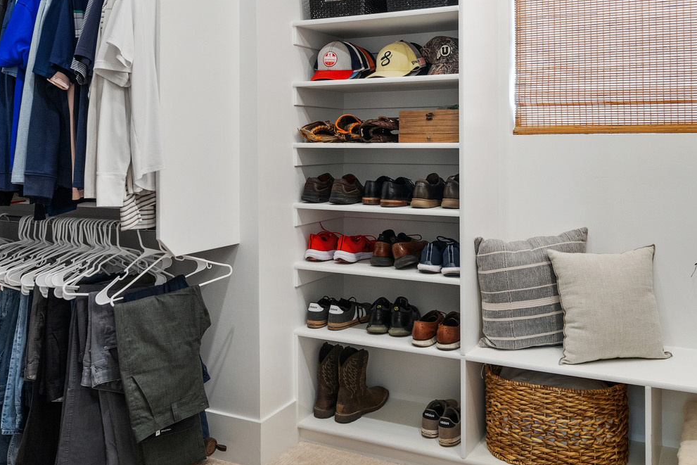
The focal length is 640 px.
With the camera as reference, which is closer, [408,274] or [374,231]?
[408,274]

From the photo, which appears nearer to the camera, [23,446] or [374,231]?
[23,446]

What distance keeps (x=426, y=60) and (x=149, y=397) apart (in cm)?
158

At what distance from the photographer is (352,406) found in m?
2.81

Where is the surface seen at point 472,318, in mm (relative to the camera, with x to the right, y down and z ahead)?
(490, 323, 2465)

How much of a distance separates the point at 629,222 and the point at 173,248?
1.69 metres

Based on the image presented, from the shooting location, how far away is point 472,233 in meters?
2.42

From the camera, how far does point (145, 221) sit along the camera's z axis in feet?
7.68

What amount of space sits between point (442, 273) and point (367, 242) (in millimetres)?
432

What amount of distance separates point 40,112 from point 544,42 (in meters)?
1.88

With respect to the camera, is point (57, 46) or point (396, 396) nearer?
point (57, 46)

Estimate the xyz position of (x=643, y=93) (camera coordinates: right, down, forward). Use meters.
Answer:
(1.15, -0.53, 2.29)

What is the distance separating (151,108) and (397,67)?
0.93m

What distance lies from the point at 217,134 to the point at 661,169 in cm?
170

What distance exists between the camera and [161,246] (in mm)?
2457

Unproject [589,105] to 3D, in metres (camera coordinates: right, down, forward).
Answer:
(0.97, -0.51, 2.41)

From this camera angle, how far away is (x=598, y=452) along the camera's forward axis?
2.23 meters

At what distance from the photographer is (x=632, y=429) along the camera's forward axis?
249 cm

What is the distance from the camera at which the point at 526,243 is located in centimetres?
242

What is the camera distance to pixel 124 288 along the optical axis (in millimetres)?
2381

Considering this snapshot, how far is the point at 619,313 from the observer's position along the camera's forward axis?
2.20m
